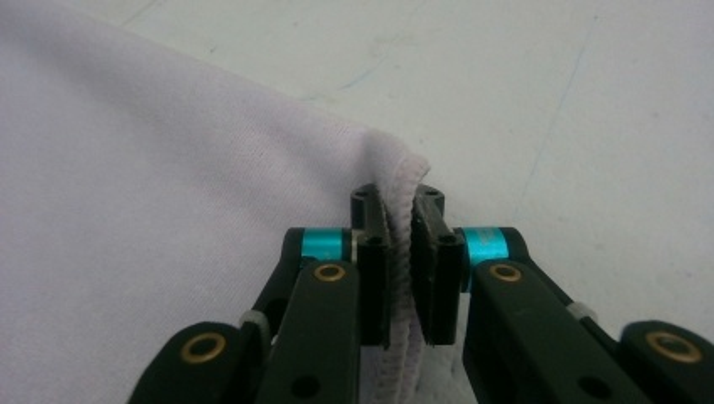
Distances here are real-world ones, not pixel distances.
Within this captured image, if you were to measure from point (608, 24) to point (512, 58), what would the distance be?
0.146 ft

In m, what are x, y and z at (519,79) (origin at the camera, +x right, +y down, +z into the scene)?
(0.063, -0.047, 0.140)

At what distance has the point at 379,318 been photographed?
7.8 cm

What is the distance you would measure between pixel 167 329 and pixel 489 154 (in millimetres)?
116

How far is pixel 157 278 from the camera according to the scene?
0.377 feet

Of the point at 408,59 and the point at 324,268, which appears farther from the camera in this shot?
the point at 408,59

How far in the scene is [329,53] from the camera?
15.9 centimetres

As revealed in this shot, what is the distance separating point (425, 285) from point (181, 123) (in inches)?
4.14

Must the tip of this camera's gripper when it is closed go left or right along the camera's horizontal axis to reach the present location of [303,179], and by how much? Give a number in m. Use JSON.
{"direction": "left", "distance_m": 0.025}

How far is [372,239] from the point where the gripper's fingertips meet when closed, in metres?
0.033

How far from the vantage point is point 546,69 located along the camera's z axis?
141 mm

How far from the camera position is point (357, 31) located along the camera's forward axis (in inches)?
6.45

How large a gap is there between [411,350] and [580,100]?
110 mm

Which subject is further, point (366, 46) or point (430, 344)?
point (366, 46)

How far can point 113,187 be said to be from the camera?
5.30 inches

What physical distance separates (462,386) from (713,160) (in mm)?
108

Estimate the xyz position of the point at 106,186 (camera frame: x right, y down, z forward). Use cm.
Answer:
(-9.3, -0.6, 13.6)

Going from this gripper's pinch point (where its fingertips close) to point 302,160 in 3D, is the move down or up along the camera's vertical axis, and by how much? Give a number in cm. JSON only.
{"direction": "up", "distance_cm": 1.9}

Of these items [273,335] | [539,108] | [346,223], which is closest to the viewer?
[273,335]

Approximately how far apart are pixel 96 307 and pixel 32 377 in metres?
0.023

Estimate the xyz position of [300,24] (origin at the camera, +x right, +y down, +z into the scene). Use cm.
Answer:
(-2.6, -8.3, 17.0)

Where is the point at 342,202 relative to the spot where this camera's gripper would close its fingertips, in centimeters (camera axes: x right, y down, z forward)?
(-1.3, -0.6, -0.5)

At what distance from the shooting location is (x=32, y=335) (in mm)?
110

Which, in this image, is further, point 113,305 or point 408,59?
point 408,59

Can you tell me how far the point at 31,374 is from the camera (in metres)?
0.105

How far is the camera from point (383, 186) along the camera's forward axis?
102mm

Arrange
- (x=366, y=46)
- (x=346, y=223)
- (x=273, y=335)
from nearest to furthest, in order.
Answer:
(x=273, y=335) → (x=346, y=223) → (x=366, y=46)
